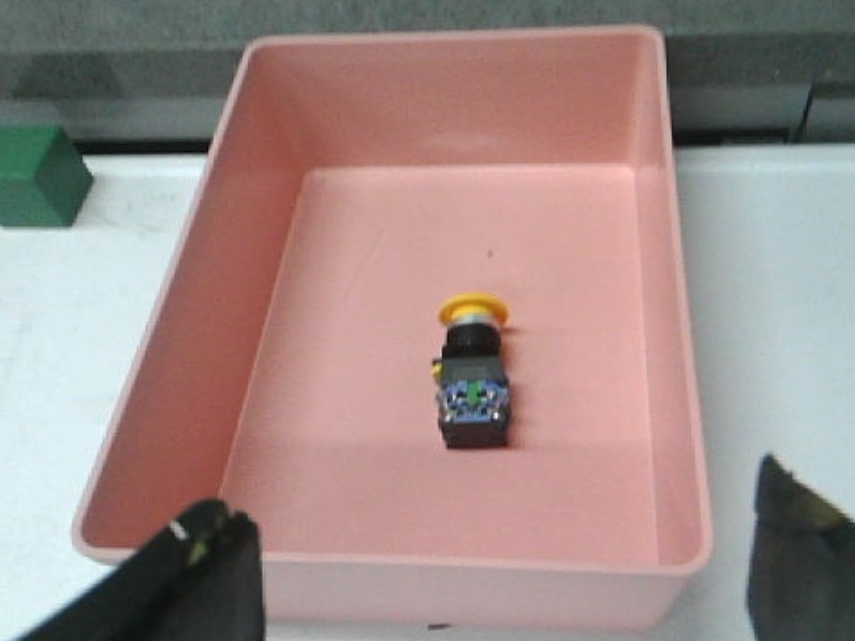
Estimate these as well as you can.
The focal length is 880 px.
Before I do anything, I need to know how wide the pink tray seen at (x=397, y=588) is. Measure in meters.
I'd say 0.238 meters.
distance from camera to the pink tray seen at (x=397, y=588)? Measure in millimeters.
It's about 349 millimeters away.
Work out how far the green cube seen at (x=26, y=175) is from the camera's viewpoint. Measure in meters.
Somewhere near 0.541 meters.
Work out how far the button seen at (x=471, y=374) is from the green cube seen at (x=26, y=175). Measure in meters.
Around 0.310 meters, point to point.
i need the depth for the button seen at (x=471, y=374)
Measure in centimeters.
About 44.5 centimeters from the camera.
